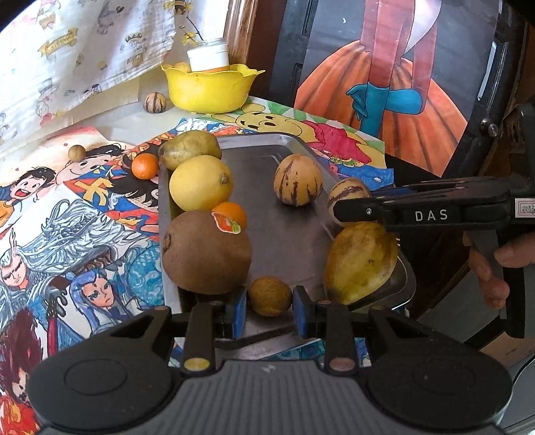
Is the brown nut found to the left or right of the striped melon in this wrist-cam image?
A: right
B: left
B
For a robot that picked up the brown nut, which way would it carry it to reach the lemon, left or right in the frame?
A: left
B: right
B
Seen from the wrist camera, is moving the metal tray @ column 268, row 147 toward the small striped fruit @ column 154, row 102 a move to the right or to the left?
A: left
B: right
A
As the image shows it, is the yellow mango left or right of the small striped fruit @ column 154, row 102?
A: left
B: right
B
